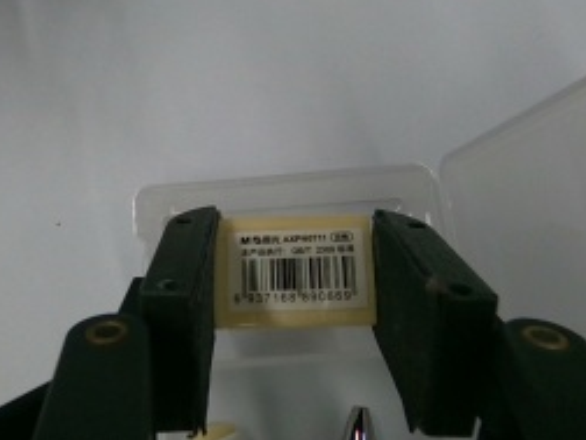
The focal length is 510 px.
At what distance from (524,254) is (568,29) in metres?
0.074

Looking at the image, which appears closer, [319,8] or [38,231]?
[38,231]

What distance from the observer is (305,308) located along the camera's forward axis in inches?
3.44

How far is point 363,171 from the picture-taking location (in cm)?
14.5

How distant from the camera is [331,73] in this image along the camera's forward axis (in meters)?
0.154

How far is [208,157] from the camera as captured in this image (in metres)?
0.145

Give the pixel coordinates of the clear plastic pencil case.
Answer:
[275, 196]

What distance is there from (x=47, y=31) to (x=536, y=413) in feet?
0.546

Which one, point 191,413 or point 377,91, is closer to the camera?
point 191,413

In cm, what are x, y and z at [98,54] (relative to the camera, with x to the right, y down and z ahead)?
(-6.2, -5.2, 15.4)

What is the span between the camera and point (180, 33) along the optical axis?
157 millimetres

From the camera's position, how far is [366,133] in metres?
0.148

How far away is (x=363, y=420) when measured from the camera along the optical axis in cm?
11.8

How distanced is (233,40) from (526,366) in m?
0.128

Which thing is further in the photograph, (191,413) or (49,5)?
(49,5)

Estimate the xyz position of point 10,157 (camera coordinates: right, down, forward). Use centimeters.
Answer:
(-8.5, -1.9, 14.3)

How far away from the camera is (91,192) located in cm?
14.1

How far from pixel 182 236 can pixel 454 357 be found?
0.146 feet

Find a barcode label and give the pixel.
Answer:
(298, 271)
